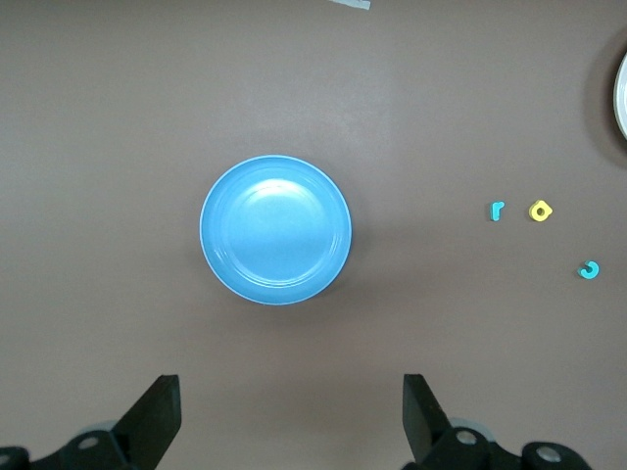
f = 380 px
(1) What does the blue plate measure across? Reply in plain English.
Solution: The true width of the blue plate is 200 mm.
